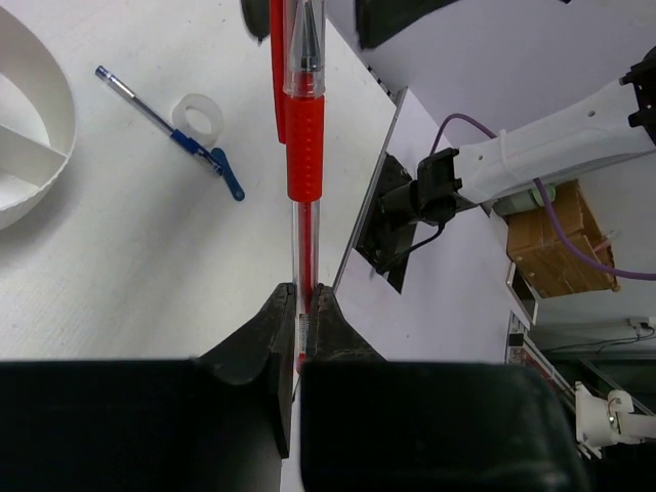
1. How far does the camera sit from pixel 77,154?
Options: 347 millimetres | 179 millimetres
347 millimetres
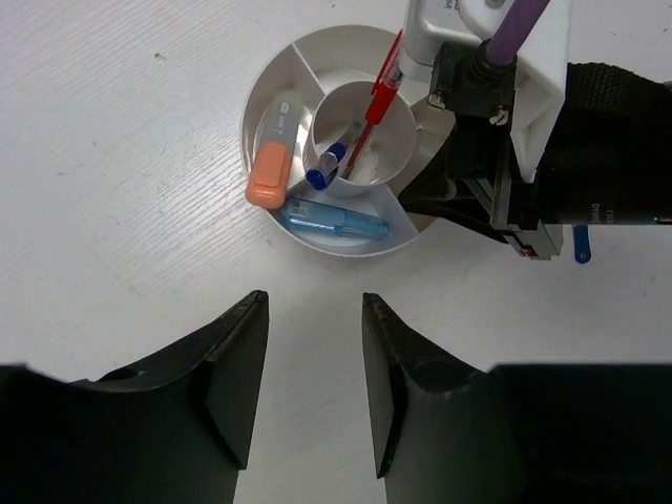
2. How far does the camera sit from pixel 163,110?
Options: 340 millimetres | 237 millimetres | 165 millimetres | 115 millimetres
340 millimetres
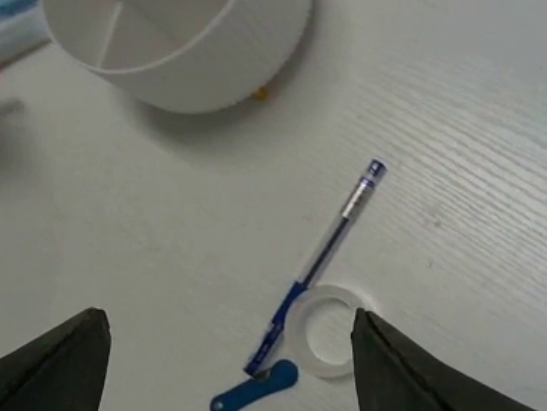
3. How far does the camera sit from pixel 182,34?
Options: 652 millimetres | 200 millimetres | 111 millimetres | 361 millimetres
361 millimetres
